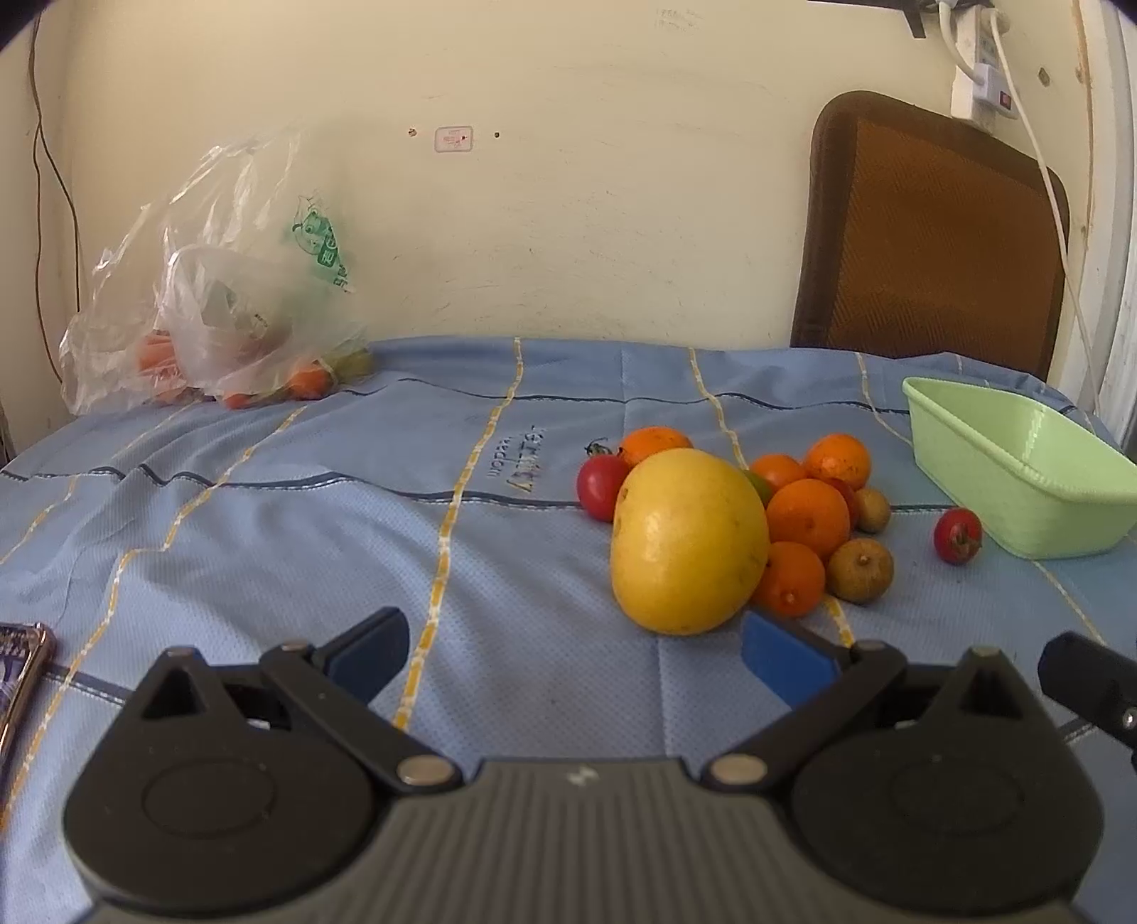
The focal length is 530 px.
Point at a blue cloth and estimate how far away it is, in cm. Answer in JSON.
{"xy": [242, 531], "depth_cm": 22.2}
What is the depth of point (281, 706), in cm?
7.7
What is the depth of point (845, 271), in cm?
41.5
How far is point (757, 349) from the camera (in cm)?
45.9
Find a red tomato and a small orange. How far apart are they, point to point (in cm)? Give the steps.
Red tomato: at (602, 476), depth ≈ 23.4 cm
Small orange: at (838, 453), depth ≈ 25.2 cm
Gap in the image plane ≈ 12.5 cm
Depth gap = 25.2 − 23.4 = 1.8 cm
Distance = √(gap in the image plane² + depth gap²) = √(12.5² + 1.8²) = 12.6 cm
